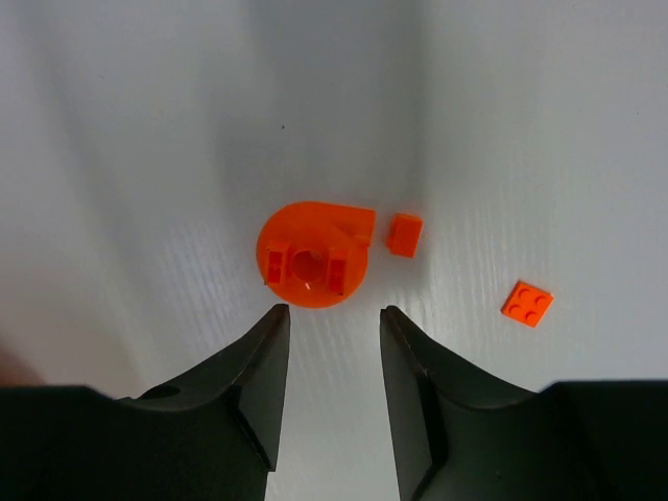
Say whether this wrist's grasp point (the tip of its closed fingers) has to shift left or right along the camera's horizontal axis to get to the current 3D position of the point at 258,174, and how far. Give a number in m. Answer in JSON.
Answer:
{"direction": "left", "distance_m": 0.031}

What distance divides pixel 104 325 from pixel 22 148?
8.2 centimetres

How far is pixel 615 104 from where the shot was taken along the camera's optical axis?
0.152 meters

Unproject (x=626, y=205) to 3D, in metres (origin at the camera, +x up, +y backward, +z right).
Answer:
(0.020, -0.163, 0.114)

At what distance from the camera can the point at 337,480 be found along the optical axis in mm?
210

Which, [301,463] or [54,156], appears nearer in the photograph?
[54,156]

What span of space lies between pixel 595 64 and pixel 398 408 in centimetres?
14.0

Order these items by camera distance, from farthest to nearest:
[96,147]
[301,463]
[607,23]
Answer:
[301,463] > [96,147] > [607,23]

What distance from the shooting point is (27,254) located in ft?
0.587

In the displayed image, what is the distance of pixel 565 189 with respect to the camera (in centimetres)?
16.2

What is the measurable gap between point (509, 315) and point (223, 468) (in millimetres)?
146

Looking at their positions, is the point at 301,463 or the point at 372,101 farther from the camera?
the point at 301,463

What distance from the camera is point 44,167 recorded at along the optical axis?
16.7 cm

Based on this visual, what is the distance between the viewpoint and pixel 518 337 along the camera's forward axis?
0.596 feet

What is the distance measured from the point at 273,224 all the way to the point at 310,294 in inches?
1.29

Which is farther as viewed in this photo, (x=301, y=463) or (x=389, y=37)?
(x=301, y=463)

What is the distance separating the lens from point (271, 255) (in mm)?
158

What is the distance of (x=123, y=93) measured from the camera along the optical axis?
15.8cm

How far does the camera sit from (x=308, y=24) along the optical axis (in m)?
0.148

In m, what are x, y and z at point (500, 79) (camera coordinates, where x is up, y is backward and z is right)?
(0.065, -0.151, 0.059)

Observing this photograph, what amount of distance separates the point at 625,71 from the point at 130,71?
18.4 centimetres

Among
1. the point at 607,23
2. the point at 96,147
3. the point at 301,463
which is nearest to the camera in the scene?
the point at 607,23

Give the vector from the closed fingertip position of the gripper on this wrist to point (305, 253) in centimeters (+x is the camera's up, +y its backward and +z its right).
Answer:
(2.3, -1.7, -1.2)

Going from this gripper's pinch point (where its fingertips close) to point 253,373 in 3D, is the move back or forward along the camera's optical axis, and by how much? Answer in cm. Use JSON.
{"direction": "back", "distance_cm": 6.2}

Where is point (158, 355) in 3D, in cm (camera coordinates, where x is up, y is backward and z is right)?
(-4.7, -19.2, -8.6)

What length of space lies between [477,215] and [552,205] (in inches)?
1.18

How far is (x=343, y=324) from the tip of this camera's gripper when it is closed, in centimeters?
3.6
